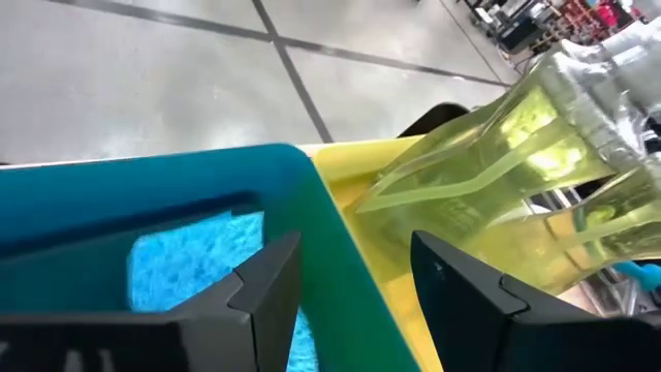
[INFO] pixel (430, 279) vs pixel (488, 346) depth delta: 2.5 centimetres
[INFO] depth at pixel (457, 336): 7.6 centimetres
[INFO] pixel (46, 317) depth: 3.5 centimetres
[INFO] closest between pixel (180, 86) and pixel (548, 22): Pixel (180, 86)
